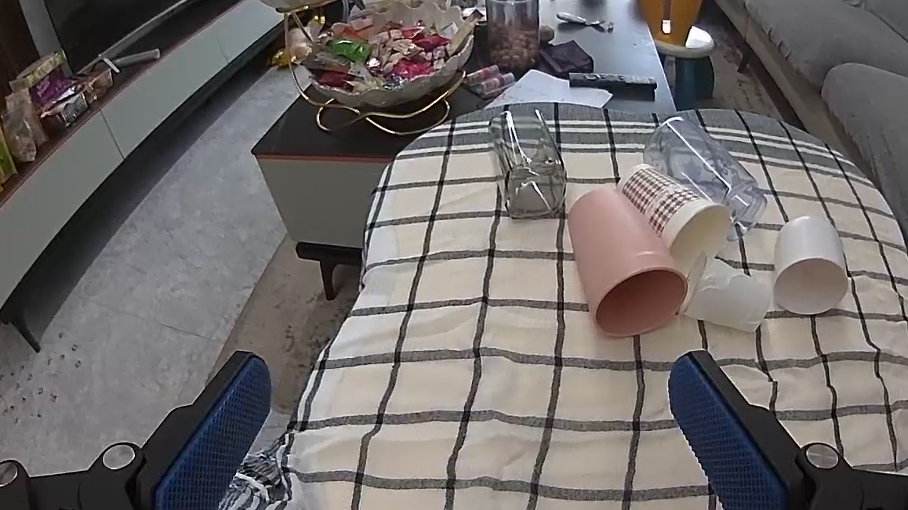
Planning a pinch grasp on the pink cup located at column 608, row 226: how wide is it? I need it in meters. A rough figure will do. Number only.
0.06
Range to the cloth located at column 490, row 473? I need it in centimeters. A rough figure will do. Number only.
28
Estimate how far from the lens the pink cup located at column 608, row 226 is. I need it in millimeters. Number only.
346
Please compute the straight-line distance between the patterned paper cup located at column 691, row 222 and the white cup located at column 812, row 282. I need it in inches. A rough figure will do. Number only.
5
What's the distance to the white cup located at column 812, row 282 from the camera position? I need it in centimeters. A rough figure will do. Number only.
31
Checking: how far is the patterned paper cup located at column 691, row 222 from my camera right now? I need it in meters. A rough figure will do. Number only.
0.34
